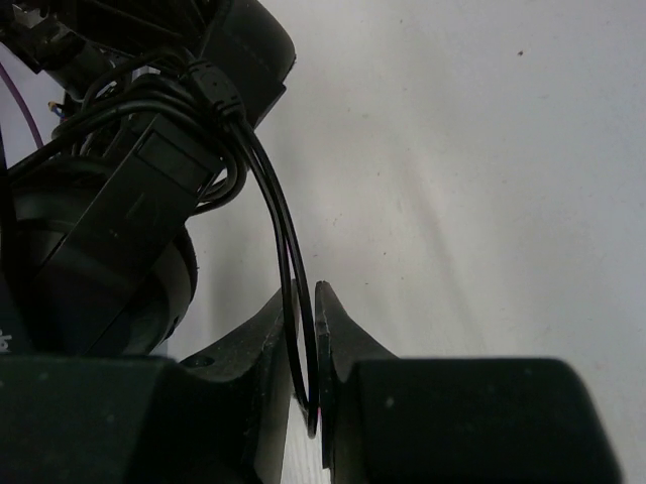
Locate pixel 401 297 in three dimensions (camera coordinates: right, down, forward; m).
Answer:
(0.056, 0.036, 0.286)

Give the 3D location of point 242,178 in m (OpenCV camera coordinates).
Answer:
(-0.026, -0.023, 0.129)

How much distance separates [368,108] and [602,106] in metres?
0.187

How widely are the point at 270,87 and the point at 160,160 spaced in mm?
43

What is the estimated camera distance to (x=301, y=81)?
406mm

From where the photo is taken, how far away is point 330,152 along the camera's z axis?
0.358m

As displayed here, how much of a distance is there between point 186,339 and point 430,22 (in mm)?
378

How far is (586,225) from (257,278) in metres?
0.246

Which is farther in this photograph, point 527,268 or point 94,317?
point 527,268

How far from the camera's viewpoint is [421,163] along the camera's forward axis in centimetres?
32.8

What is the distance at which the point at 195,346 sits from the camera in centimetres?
31.4

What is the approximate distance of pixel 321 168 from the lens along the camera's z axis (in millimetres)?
353

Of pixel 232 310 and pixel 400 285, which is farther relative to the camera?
pixel 232 310

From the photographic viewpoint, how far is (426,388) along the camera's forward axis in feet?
0.104

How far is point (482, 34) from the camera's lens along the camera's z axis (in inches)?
14.46

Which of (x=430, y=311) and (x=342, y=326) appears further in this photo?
(x=430, y=311)

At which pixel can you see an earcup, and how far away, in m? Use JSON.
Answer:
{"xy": [101, 273], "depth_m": 0.111}

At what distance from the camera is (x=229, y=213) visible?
0.360 m

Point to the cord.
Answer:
(285, 242)
